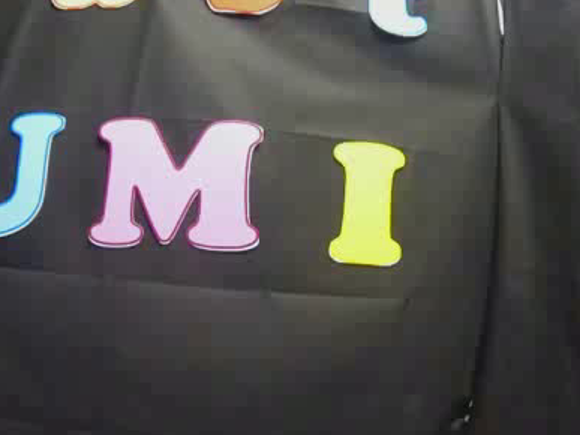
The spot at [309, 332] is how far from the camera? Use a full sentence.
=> The z-distance from the camera to the spot at [309, 332] is 1052 millimetres.
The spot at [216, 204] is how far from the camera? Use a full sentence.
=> The z-distance from the camera to the spot at [216, 204] is 1059 millimetres.
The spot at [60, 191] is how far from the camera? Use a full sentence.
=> The z-distance from the camera to the spot at [60, 191] is 1001 millimetres.
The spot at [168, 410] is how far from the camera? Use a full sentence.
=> The z-distance from the camera to the spot at [168, 410] is 979 millimetres.
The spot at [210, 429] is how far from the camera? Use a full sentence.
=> The z-distance from the camera to the spot at [210, 429] is 989 millimetres.
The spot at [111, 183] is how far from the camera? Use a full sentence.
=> The z-distance from the camera to the spot at [111, 183] is 1025 millimetres.
